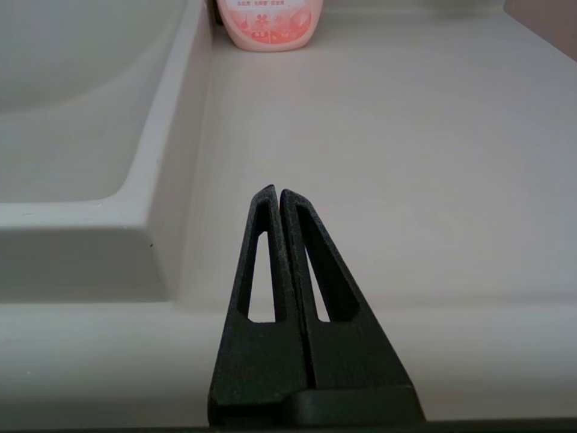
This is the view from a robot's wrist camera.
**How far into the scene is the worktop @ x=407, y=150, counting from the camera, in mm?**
296 mm.

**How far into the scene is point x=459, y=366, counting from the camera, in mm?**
182 mm.

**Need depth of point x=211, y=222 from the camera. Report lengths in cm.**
23.8 cm.

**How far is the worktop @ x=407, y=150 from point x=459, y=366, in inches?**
6.5 in.

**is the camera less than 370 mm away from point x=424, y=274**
Yes.

